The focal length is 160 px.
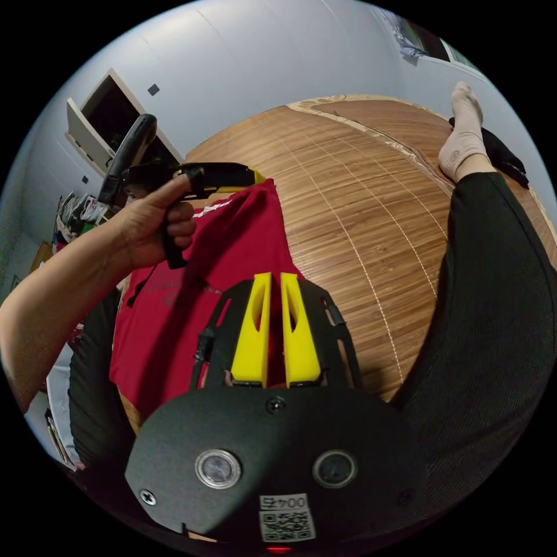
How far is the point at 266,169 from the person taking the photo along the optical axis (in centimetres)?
28.4

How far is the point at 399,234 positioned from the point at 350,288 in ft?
0.28

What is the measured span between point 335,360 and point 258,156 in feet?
1.46

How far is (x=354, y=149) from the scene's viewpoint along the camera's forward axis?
227 millimetres

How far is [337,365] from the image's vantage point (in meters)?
0.06

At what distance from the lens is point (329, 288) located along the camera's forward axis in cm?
15.0

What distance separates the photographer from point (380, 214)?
159mm

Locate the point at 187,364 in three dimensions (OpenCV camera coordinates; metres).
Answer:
(-0.111, 0.097, 0.160)

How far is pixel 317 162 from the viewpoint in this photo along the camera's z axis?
0.24 m

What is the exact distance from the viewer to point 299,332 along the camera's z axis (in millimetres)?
76

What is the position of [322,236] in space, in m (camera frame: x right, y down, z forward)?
(0.048, -0.052, 0.173)

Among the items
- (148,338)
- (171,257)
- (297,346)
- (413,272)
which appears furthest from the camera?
(148,338)

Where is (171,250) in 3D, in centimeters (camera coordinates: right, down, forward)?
(-13.2, -3.8, 16.8)

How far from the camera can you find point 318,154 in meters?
0.25

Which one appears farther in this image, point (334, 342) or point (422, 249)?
point (422, 249)

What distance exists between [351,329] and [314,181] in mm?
216

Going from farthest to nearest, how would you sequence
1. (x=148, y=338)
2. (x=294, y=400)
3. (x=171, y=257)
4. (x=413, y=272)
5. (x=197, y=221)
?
(x=197, y=221)
(x=148, y=338)
(x=171, y=257)
(x=413, y=272)
(x=294, y=400)

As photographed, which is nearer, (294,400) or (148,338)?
(294,400)

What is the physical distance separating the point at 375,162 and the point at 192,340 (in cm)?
37.9

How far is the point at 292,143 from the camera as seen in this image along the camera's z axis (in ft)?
1.01

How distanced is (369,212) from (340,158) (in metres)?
0.15

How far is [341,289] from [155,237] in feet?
0.69
